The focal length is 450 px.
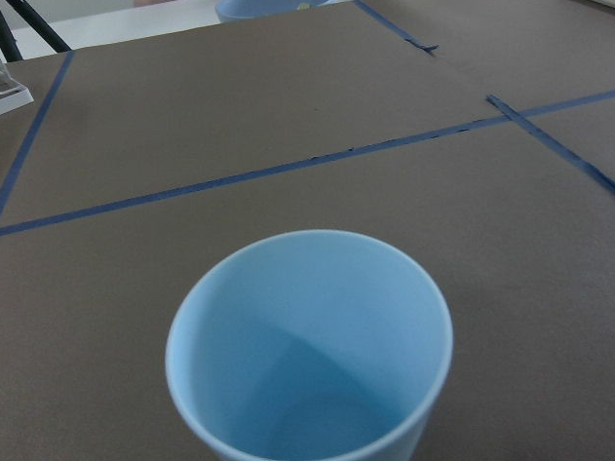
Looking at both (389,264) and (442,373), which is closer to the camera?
(442,373)

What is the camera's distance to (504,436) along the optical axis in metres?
0.18

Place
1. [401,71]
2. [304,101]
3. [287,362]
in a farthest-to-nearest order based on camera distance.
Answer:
[401,71] > [304,101] > [287,362]

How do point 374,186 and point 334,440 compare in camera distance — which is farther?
point 374,186

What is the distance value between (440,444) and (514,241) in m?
0.13

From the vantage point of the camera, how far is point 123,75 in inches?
20.52

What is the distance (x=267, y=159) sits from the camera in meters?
0.35

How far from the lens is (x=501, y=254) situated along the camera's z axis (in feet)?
0.82

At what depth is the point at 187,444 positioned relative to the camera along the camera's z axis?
188 millimetres

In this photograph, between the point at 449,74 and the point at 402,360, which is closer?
the point at 402,360

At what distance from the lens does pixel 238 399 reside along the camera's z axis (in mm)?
160

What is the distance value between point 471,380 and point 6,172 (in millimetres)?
389

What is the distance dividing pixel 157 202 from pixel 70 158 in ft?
0.40

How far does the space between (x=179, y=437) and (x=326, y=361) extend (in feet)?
0.23

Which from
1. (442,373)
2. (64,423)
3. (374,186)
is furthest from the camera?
(374,186)

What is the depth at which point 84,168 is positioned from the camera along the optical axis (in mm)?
370

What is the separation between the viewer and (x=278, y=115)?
40.4 cm

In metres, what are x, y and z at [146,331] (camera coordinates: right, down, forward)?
(-0.084, 0.053, 0.235)

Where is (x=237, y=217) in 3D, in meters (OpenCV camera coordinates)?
(-0.046, -0.008, 0.300)

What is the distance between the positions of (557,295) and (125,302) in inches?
8.95

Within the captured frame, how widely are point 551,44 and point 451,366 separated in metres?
0.41

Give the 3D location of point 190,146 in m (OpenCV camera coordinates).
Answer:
(-0.097, -0.070, 0.378)

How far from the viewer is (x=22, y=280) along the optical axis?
275mm
